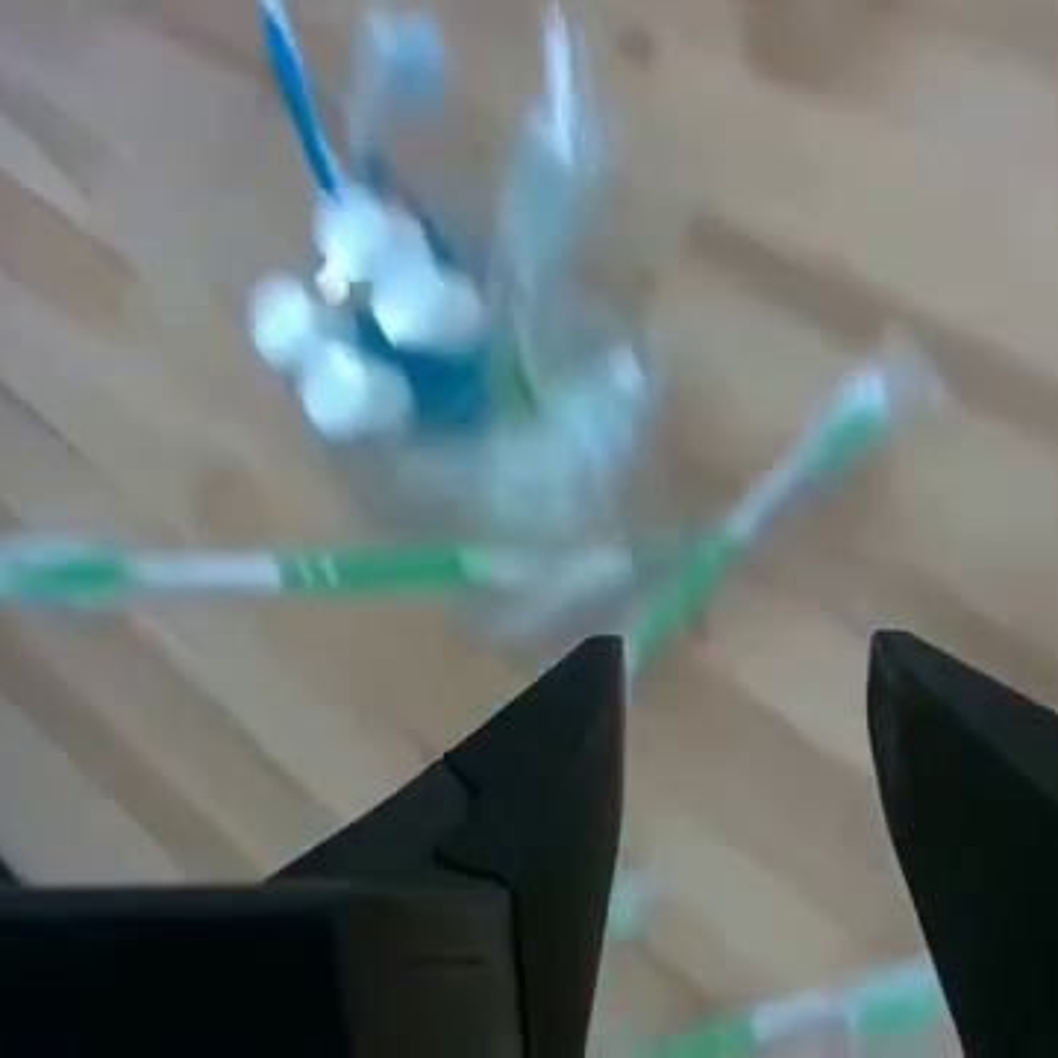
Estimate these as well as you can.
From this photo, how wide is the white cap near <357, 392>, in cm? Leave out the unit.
3.1
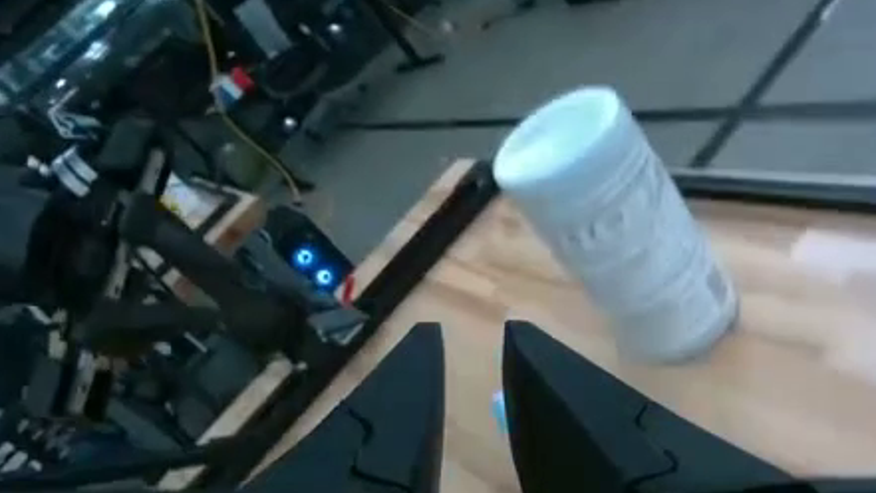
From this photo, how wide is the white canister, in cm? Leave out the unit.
9.8
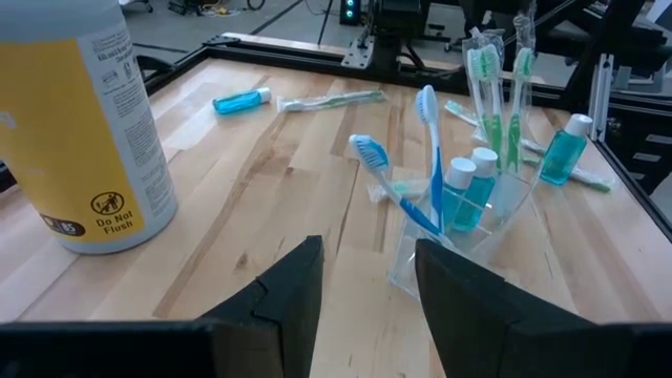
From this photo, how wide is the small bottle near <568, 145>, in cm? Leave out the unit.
3.6
